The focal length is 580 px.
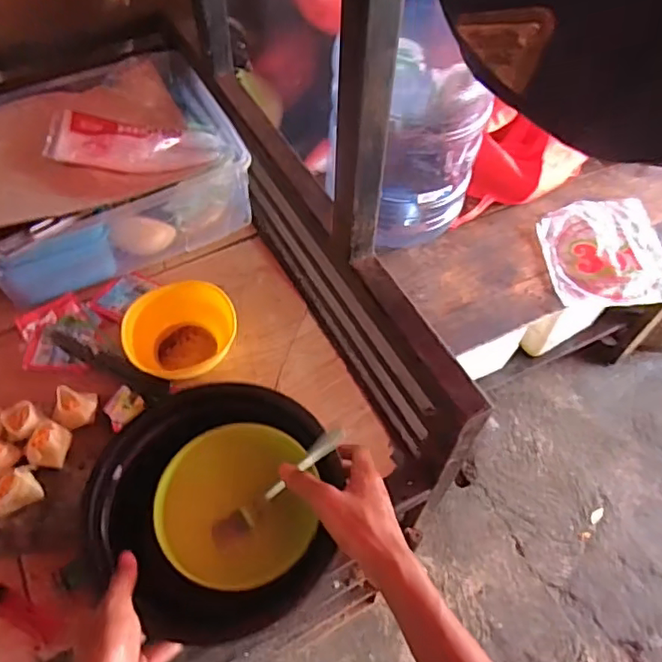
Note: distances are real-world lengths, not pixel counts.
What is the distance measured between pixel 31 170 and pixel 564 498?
1.445 m

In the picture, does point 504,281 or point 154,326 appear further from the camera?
point 504,281

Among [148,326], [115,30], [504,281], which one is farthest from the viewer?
[504,281]

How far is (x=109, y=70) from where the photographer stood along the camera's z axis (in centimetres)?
84.6

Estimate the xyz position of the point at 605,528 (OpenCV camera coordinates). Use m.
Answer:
(0.715, 0.513, 1.513)

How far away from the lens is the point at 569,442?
1.634m

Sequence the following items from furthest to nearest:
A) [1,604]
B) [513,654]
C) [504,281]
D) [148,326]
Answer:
[513,654] → [504,281] → [148,326] → [1,604]

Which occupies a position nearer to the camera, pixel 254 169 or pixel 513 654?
pixel 254 169

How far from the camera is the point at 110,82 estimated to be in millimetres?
841

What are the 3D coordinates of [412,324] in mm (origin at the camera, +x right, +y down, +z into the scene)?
(76, -6, 542)

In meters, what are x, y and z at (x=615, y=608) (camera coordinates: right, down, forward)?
(0.687, 0.670, 1.403)

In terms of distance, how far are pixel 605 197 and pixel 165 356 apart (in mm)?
999

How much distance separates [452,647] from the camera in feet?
1.288

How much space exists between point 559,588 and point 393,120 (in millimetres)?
1171

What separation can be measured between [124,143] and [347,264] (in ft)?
1.272

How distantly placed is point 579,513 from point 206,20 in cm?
142.9

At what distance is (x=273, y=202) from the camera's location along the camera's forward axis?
74.3cm

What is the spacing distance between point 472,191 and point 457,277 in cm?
23.1

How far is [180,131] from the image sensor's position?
32.71 inches

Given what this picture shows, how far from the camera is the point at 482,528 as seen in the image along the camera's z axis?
1483 millimetres

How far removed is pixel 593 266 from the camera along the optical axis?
1110 mm

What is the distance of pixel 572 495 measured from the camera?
1.549 meters

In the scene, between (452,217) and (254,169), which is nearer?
(254,169)
